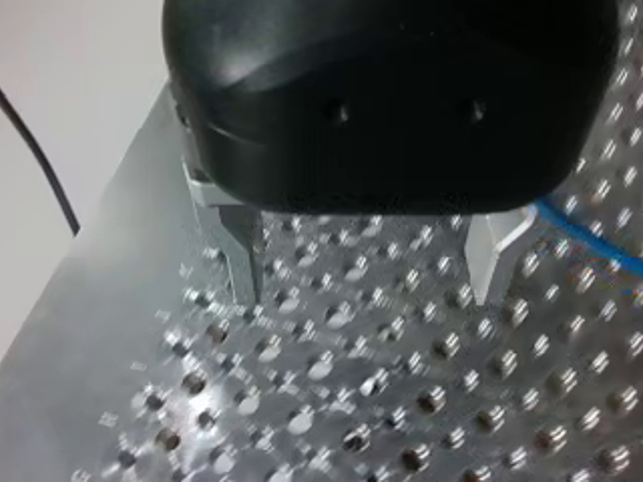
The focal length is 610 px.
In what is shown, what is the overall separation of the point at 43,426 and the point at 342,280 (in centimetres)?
11.8

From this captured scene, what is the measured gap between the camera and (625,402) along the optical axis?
205mm

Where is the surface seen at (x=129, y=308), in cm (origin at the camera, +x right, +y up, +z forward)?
(-7.3, -2.6, 23.3)

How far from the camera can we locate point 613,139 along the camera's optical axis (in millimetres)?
254

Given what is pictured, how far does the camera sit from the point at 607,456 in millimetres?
197

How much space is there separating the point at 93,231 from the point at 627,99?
0.757 ft

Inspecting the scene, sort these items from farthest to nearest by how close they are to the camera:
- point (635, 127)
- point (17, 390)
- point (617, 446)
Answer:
1. point (635, 127)
2. point (17, 390)
3. point (617, 446)

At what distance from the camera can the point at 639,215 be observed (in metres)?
0.236

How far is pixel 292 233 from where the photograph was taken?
0.800ft

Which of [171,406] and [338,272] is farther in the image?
[338,272]

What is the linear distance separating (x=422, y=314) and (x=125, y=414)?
0.112 metres

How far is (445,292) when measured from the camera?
227mm

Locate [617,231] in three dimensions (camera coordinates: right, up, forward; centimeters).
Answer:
(11.3, 0.3, 23.4)

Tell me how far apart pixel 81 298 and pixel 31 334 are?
2.2 cm

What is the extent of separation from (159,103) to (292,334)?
0.128m

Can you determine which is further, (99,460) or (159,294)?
(159,294)

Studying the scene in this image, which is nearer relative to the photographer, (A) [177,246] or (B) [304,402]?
(B) [304,402]

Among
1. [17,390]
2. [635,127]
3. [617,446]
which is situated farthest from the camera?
[635,127]

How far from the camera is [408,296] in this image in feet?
0.746

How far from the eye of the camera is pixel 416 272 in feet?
0.760

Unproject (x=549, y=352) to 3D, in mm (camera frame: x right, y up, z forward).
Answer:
(81, -40, 215)

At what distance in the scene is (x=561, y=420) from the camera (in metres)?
0.204
